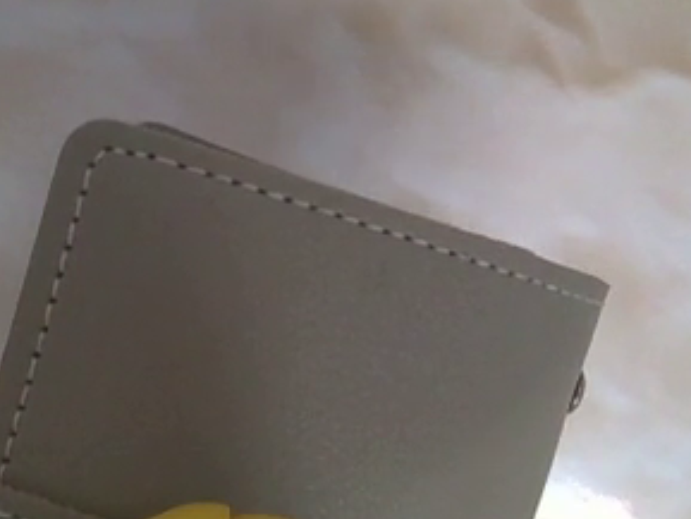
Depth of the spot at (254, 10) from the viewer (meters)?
Around 0.170 meters

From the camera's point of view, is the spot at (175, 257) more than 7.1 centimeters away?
Yep

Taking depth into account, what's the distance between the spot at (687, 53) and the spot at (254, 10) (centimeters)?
Around 8.6 centimeters

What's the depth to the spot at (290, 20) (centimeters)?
Around 17.2 centimeters

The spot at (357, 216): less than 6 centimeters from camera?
Nope

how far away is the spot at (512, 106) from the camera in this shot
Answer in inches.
Around 7.3 inches

